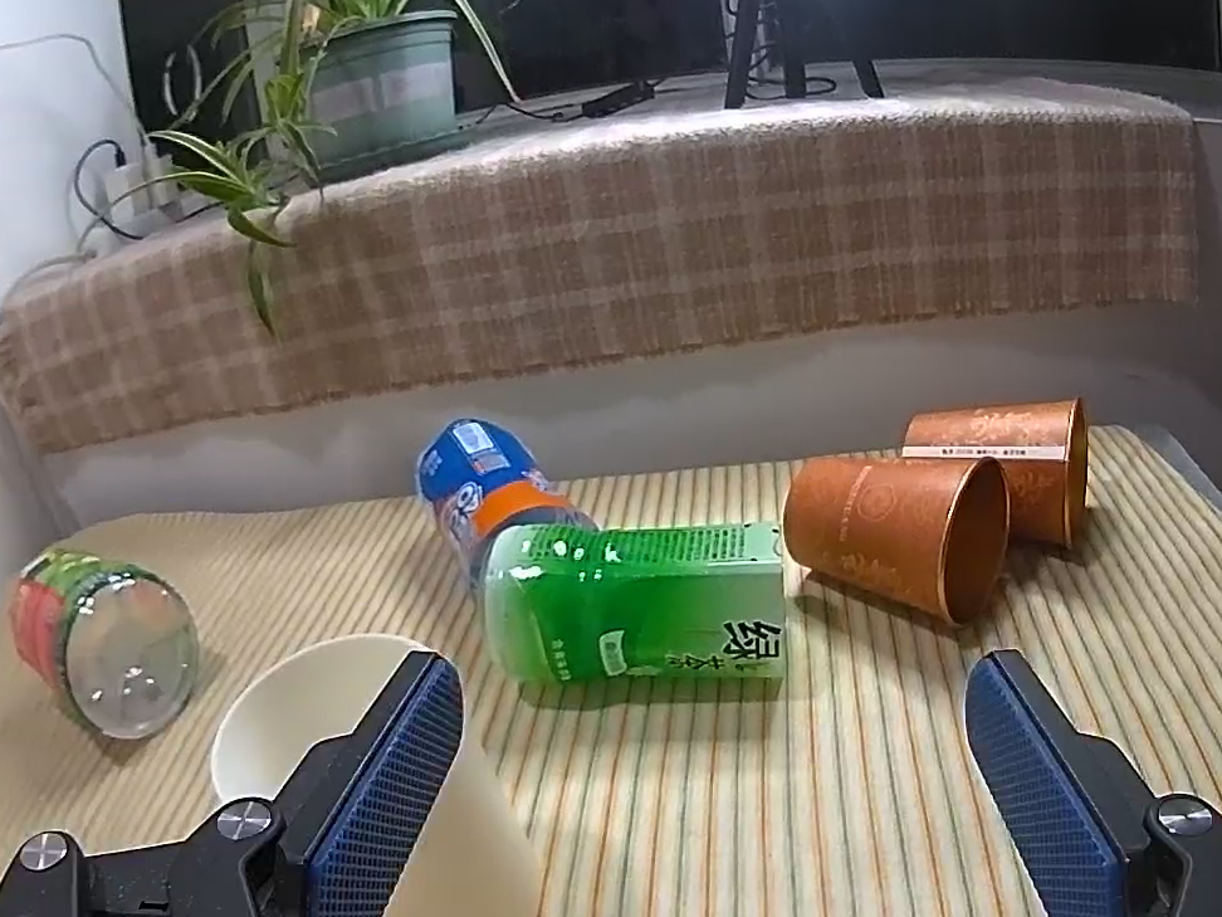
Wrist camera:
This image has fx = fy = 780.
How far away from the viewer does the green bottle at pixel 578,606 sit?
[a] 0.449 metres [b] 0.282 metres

b

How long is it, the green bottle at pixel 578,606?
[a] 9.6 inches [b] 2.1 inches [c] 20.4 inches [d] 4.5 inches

d

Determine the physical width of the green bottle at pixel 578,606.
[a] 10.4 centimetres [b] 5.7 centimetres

b

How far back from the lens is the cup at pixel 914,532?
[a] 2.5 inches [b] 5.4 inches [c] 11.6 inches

c

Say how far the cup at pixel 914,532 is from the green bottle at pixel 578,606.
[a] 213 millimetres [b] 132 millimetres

b

